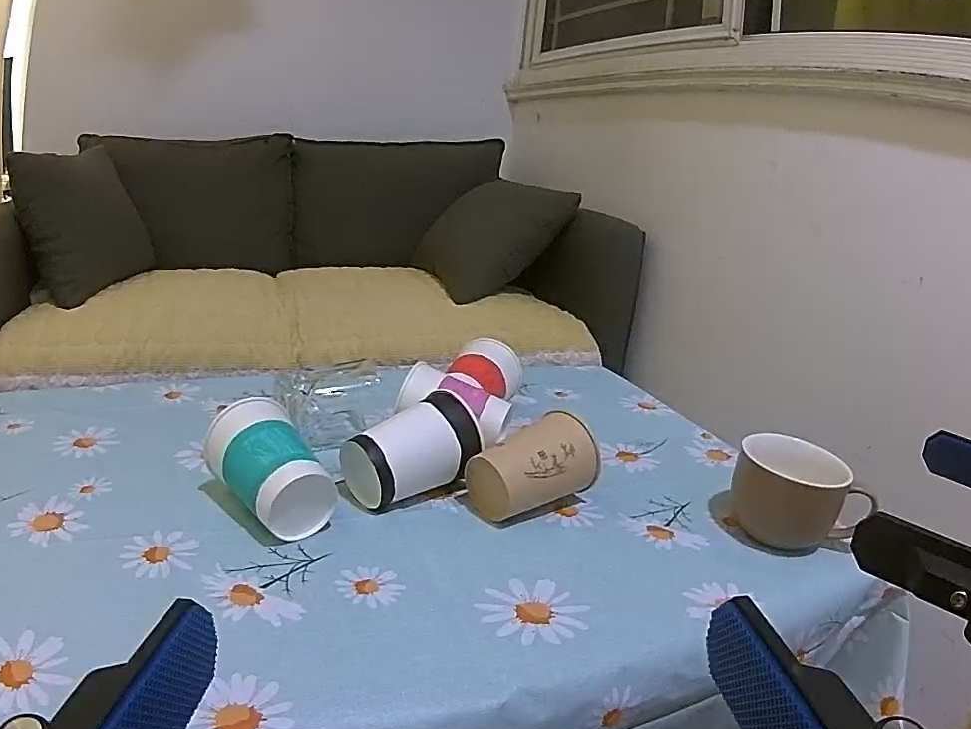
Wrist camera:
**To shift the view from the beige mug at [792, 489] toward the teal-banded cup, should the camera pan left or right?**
Left.

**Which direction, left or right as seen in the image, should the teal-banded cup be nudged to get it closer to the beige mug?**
Right.

